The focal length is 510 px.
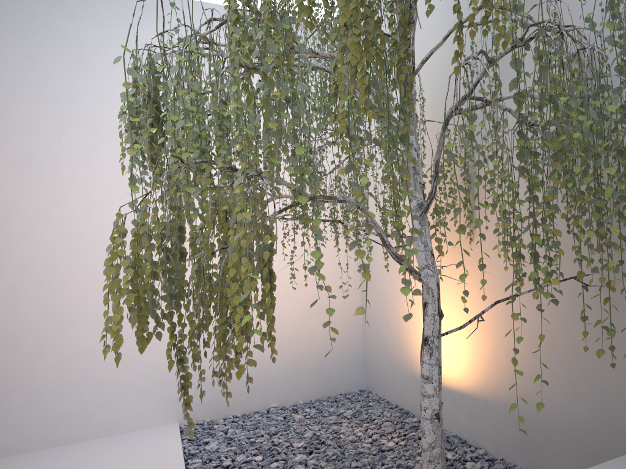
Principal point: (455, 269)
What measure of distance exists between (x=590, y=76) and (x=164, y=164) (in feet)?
5.62

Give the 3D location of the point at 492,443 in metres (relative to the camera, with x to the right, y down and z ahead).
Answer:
(0.21, 0.97, 2.85)

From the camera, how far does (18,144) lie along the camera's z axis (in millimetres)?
3401

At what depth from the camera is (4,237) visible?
11.0ft

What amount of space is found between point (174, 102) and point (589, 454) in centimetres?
202

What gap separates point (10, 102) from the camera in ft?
11.1

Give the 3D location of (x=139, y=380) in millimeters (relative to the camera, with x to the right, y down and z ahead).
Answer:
(-2292, 808, 3722)

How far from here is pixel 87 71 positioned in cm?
359

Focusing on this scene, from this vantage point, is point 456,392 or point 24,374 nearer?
point 456,392

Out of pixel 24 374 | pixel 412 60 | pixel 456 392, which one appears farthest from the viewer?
pixel 24 374

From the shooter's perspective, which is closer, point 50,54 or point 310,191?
point 310,191

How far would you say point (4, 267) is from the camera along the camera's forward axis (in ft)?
11.0

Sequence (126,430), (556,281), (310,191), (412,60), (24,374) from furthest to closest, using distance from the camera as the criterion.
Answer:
(126,430), (24,374), (412,60), (310,191), (556,281)

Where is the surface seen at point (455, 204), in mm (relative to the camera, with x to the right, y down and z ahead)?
(-18, -361, 2879)

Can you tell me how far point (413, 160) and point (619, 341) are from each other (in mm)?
1095

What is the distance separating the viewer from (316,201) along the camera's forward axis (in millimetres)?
1639

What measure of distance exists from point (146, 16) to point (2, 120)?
3.90 feet

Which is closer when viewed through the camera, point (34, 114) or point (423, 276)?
point (423, 276)

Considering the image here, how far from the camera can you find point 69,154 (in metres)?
3.54

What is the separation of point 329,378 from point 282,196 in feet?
9.11

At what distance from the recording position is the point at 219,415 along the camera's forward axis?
13.1 ft

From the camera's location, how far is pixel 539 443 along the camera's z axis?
2.49 meters

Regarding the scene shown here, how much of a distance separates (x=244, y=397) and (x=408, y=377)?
1.37 m
